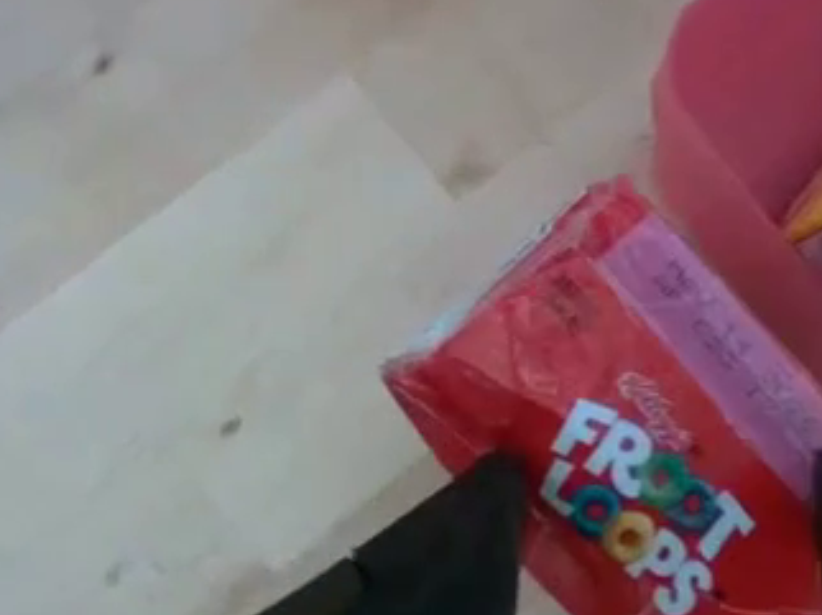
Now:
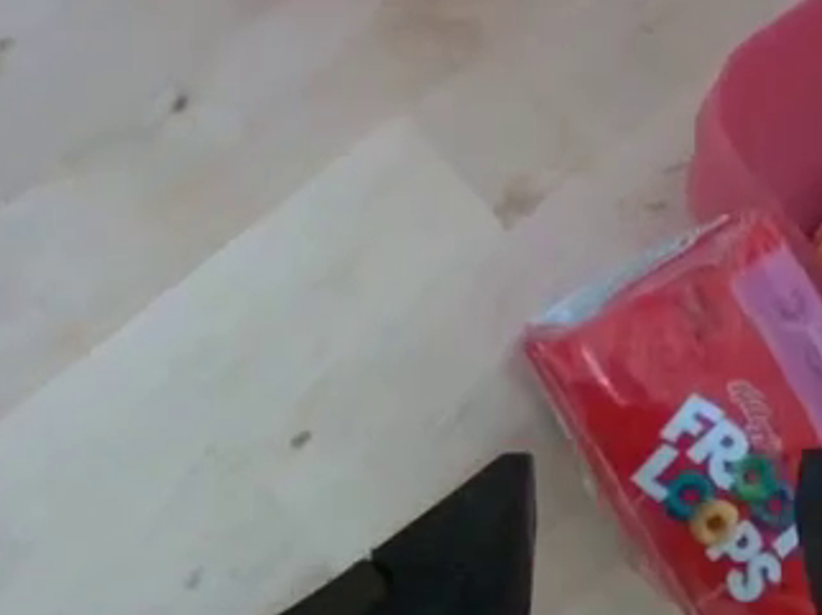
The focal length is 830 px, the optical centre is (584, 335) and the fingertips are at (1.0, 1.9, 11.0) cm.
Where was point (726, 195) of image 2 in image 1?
[681, 168]
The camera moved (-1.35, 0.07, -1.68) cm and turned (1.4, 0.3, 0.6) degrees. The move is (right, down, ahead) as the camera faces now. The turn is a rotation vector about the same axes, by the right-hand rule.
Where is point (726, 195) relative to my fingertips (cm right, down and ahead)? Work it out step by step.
Match in image 1: (681, 168)
Lens distortion: small
Corrected for the turn = (681, 168) rotated by (-1.4, -0.3, -0.6) degrees = (675, 188)
Parallax in x = 675 - 726 = -51 px
Pixels from centre = 675 - 584 = 91 px
Depth = (focal length * move right - pixels from centre * move ahead) / parallax = (830 * (-1.35) - 91 * (-1.68)) / (-51) = (-1120.5 - (-152.88)) / (-51) = -967.62 / (-51) = 19.0 cm
Right of the camera = (x - centre x) * depth / focal length = (726 - 584) * 19.0 / 830 = 3.3 cm
Down from the camera = (y - centre y) * depth / focal length = (195 - 335) * 19.0 / 830 = -3.2 cm
From the fingertips = (right, down, depth) - fingertips = (3.3, -3.2, 19.0) - (1.0, 1.9, 11.0) = (2.3, -5.1, 8.0) cm
Between the fingers? no
